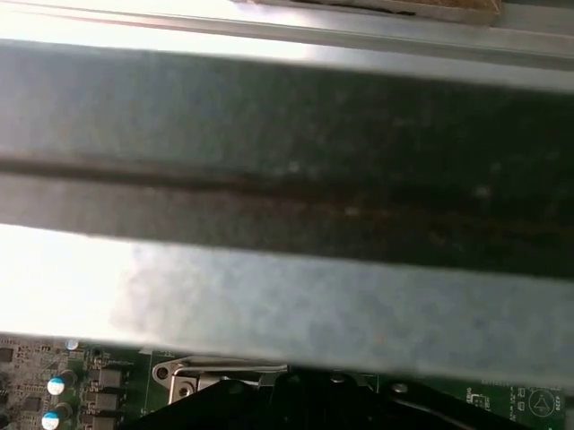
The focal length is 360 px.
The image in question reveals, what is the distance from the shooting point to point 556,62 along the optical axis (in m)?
0.210

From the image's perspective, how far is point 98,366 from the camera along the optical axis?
0.541ft

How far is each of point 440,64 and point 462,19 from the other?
2.9 centimetres

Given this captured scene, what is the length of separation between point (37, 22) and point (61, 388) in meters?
0.204

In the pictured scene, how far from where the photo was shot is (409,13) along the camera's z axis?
208 mm

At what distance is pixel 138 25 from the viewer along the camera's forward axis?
20.9 cm

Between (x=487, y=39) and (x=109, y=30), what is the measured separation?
224mm

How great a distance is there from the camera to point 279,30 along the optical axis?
0.209 m

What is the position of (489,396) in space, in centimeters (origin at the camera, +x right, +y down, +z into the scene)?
(9.6, 8.4, 16.6)

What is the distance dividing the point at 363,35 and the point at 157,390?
220 millimetres

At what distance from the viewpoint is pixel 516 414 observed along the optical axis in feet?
0.543

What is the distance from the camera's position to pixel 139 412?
0.536ft

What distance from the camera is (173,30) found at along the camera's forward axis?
20.9 centimetres

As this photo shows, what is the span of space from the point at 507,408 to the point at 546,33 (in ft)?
0.697

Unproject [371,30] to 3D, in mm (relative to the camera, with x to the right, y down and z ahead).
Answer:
(51, -111, 209)

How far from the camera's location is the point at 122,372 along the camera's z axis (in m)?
0.160

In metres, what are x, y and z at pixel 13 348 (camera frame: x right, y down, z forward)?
(-0.127, 0.061, 0.165)

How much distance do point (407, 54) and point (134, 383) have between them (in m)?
0.229
